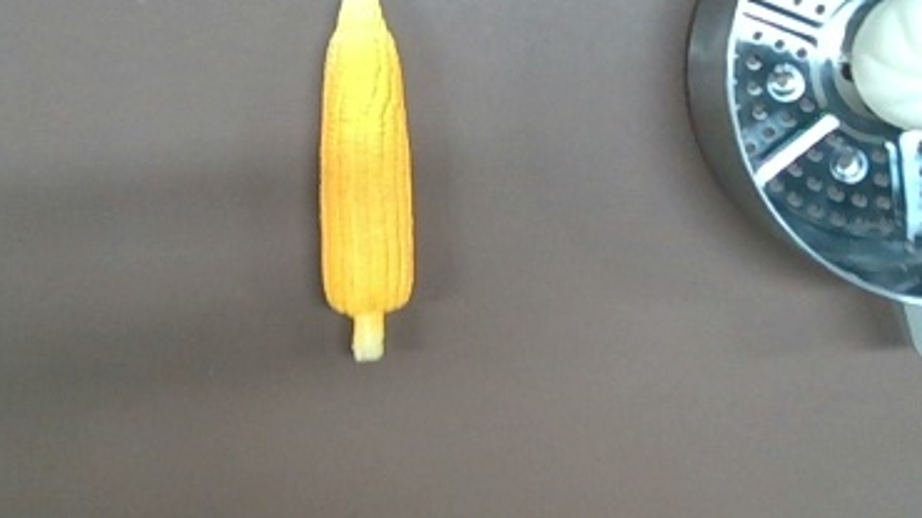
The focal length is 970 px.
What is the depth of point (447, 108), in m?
0.551
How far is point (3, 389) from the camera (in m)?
0.580
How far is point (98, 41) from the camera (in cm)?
54.5
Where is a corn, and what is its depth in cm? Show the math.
Location: (367, 212)
Edge pixels: (320, 169), (409, 169)
Apparent span = 409 - 320 = 89 px
Physical span ~ 4.8 cm
Distance from the camera = focal length * physical span / apparent span = 970 * 4.8 / 89 = 52.3 cm
